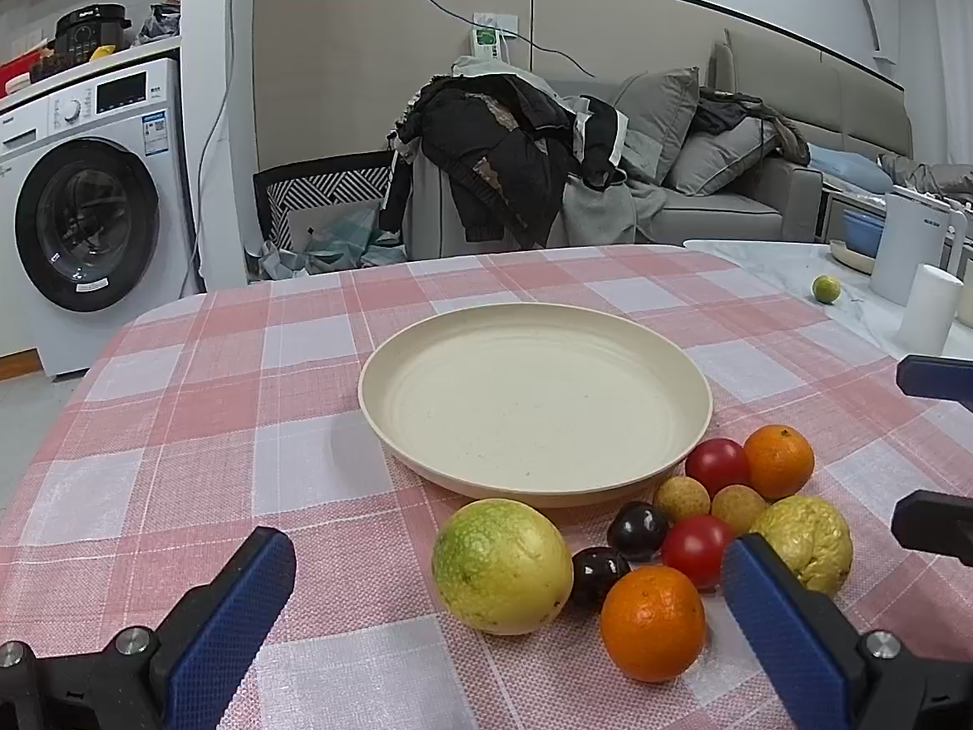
If the wrinkled yellow fruit at [808, 541] were picked up and set down at the washing machine at [93, 213], which way would it have moved across the image: left or right?
=> left
Determine if the washing machine at [93, 213] sits right or left of the white kettle in the picture.
=> left
Looking at the empty cream plate at [534, 400], would the round green-yellow fruit at [502, 566] have to come closer to the camera or go farther from it to end up there?
=> farther
